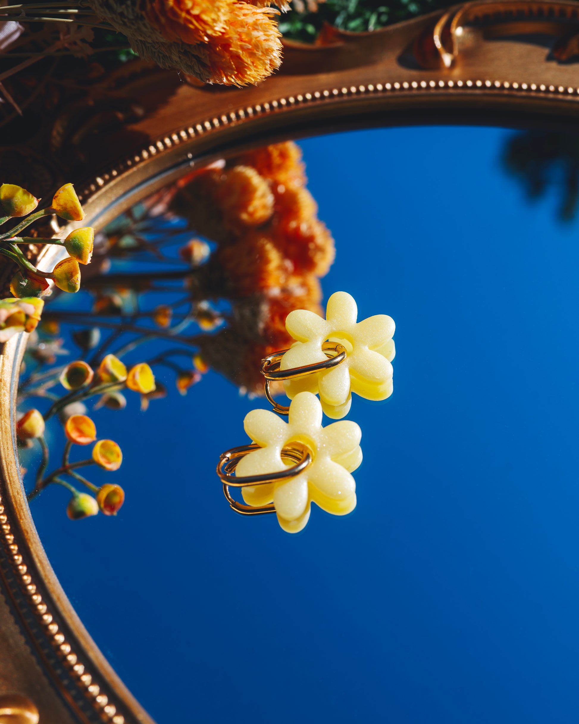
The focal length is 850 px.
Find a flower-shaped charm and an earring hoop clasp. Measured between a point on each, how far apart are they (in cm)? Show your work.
Flower-shaped charm: pixel (316, 475), depth ≈ 13.4 cm
Earring hoop clasp: pixel (263, 479), depth ≈ 13.1 cm
Gap across the image ≈ 0.8 cm
Depth gap = 13.4 - 13.1 = 0.3 cm
Straight-line distance = sqrt(gap across the image^2 + depth gap^2) = sqrt(0.8^2 + 0.3^2) = 0.9 cm
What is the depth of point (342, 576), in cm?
14.1
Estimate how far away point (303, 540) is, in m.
0.142
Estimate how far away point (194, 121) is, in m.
0.179
